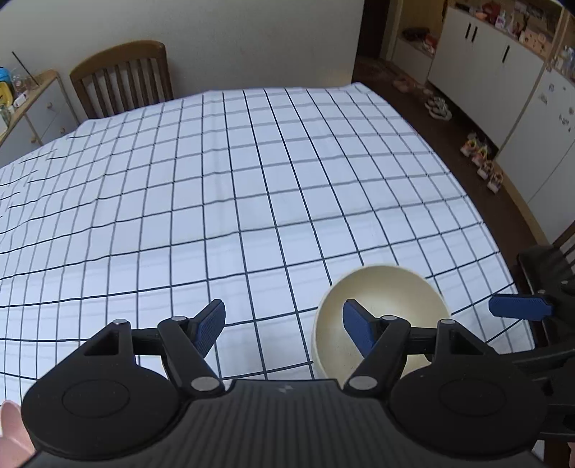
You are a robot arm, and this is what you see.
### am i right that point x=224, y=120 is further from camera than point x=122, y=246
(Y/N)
Y

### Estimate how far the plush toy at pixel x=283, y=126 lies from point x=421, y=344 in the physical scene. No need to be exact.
not in this picture

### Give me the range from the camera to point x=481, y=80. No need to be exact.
1.27 m

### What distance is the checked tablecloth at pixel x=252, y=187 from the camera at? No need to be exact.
0.31 m

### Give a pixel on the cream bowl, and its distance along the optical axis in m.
x=388, y=306, 0.21 m

